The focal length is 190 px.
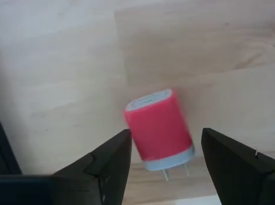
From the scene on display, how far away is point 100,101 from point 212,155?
71mm

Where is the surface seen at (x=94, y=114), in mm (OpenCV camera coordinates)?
(-27, 8, 121)

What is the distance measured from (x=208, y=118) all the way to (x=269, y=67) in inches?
1.79

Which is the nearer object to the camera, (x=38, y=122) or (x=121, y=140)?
(x=121, y=140)

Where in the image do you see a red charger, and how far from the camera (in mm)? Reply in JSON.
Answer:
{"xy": [159, 128], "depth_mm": 97}

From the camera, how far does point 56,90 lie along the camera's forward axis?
12.0 cm

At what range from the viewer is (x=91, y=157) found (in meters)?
0.070

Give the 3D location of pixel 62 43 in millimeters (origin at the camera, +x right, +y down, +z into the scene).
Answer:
(-43, -34, 112)

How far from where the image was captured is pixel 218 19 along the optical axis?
3.92 inches

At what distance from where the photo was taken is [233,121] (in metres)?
0.113

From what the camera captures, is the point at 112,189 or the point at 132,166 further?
the point at 132,166

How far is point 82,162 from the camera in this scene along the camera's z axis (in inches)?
2.64

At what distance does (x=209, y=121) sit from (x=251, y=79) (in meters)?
0.035

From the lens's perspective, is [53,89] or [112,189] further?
[53,89]

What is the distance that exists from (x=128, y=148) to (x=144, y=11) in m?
0.073

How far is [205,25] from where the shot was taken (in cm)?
10.1

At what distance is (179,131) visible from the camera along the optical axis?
0.096 metres

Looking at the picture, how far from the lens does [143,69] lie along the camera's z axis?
0.111m
